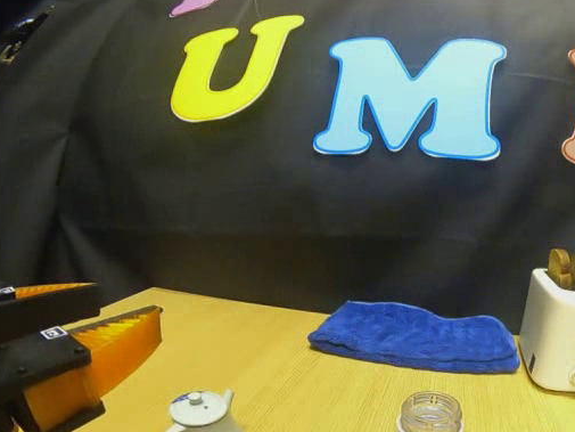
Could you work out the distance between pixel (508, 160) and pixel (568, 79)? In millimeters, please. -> 229 mm
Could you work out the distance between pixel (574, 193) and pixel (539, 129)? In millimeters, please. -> 145 mm
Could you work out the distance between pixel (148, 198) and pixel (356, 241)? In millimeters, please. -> 535 mm
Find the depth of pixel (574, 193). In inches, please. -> 19.0 in
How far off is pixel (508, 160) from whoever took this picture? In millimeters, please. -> 529 mm
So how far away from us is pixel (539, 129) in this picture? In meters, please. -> 0.507 m
